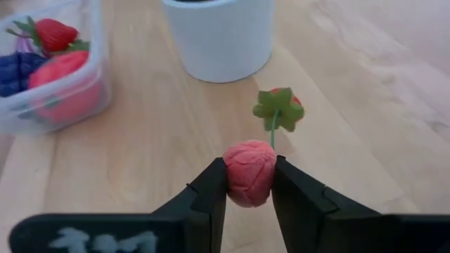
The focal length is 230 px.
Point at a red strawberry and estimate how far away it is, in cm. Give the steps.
Position in the image: (57, 34)
Opposite edges: (47, 51), (60, 21)
Apparent size = √((60 − 47)² + (51 − 21)²) = 33 px
Real size ≈ 3.5 cm
Distance from the camera = focal length × real size ÷ apparent size = 230 × 3.5 ÷ 33 = 24.4 cm
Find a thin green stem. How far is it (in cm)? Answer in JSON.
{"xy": [277, 112], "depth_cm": 12.8}
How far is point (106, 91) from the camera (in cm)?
21.1
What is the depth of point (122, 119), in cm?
20.9
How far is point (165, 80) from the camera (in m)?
0.235
